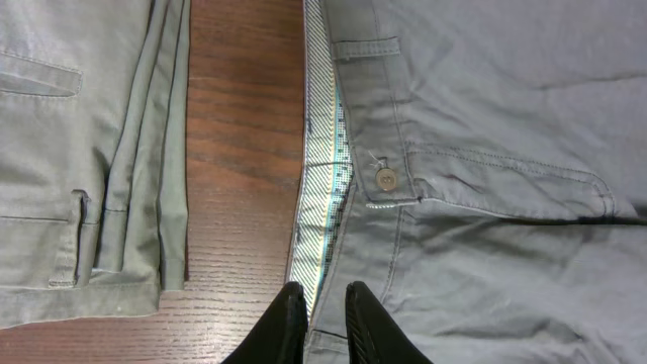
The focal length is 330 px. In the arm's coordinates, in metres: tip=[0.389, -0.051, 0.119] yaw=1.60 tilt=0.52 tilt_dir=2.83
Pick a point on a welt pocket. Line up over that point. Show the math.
Welt pocket: at (32, 77)
Spot straight below the gripper: (288, 238)
Gap right in the picture: about -0.141 m
Gap up in the picture: about 0.091 m
Picture right, in the arm's axes = (cos(yaw), sin(yaw)) = (cos(1.60), sin(1.60)) = (-0.029, 1.000)
Picture up, in the arm's axes = (-sin(yaw), cos(yaw)) = (-1.000, -0.029)
Move = gap right * picture right + gap up * picture up = -0.141 * (-0.029, 1.000) + 0.091 * (-1.000, -0.029) = (-0.087, -0.144) m
New position = tip + move = (0.389, -0.051) + (-0.087, -0.144) = (0.302, -0.195) m
Distance to move = sqrt((-0.087)^2 + (-0.144)^2) = 0.168 m
Lined up before moving (within 0.02 m)? 0.168 >= 0.02, so no
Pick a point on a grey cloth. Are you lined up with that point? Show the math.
Grey cloth: at (95, 52)
Spot straight below the gripper: (288, 238)
Gap right in the picture: about -0.110 m
Gap up in the picture: about 0.106 m
Picture right, in the arm's axes = (cos(yaw), sin(yaw)) = (cos(1.60), sin(1.60)) = (-0.029, 1.000)
Picture up, in the arm's axes = (-sin(yaw), cos(yaw)) = (-1.000, -0.029)
Move = gap right * picture right + gap up * picture up = -0.110 * (-0.029, 1.000) + 0.106 * (-1.000, -0.029) = (-0.103, -0.113) m
New position = tip + move = (0.389, -0.051) + (-0.103, -0.113) = (0.286, -0.164) m
Distance to move = sqrt((-0.103)^2 + (-0.113)^2) = 0.153 m
Lined up (within 0.02 m)? 0.153 >= 0.02, so no
